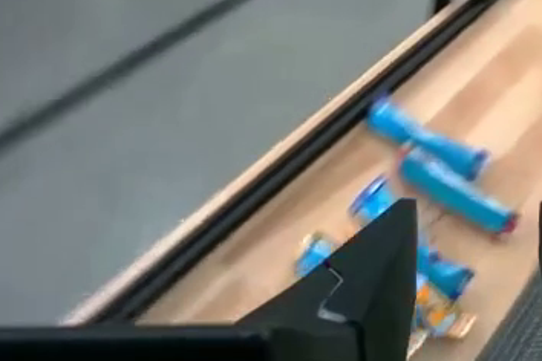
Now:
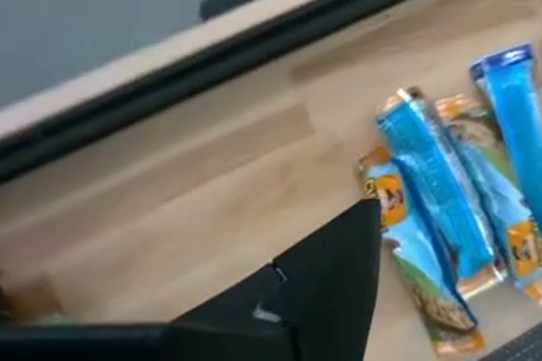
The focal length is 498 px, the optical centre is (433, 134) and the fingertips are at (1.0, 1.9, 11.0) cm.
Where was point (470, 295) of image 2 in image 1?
[411, 353]
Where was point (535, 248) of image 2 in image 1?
[438, 302]
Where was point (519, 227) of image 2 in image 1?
[421, 290]
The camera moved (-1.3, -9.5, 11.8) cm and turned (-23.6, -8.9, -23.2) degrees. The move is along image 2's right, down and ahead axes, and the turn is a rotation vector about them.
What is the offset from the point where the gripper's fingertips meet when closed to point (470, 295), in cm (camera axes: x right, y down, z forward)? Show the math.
In image 1: (411, 353)
Lens distortion: small
Corrected for the turn = (411, 353) rotated by (23.6, 8.9, 23.2) degrees = (448, 131)
Parallax in y = 131 - 295 = -164 px
Pixels from centre = 131 - 134 = -3 px
Depth = (focal length * move down - pixels from centre * move ahead) / parallax = (498 * (-9.5) - (-3) * 11.8) / (-164) = (-4731 - (-35.4)) / (-164) = -4695.6 / (-164) = 28.6 cm
Right of the camera = (x - centre x) * depth / focal length = (470 - 433) * 28.6 / 498 = 2.1 cm
Down from the camera = (y - centre y) * depth / focal length = (295 - 134) * 28.6 / 498 = 9.2 cm
Offset = (right, down, depth) - fingertips = (2.1, 9.2, 28.6) - (1.0, 1.9, 11.0) = (1.1, 7.3, 17.6) cm
Between the fingers? no
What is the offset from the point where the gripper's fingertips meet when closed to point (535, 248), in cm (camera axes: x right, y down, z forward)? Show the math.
In image 1: (438, 302)
Lens distortion: small
Corrected for the turn = (438, 302) rotated by (23.6, 8.9, 23.2) degrees = (489, 101)
Parallax in y = 101 - 248 = -147 px
Pixels from centre = 101 - 134 = -33 px
Depth = (focal length * move down - pixels from centre * move ahead) / parallax = (498 * (-9.5) - (-33) * 11.8) / (-147) = (-4731 - (-389.4)) / (-147) = -4341.6 / (-147) = 29.5 cm
Right of the camera = (x - centre x) * depth / focal length = (535 - 433) * 29.5 / 498 = 6.0 cm
Down from the camera = (y - centre y) * depth / focal length = (248 - 134) * 29.5 / 498 = 6.8 cm
Offset = (right, down, depth) - fingertips = (6.0, 6.8, 29.5) - (1.0, 1.9, 11.0) = (5.0, 4.9, 18.5) cm
Between the fingers? no
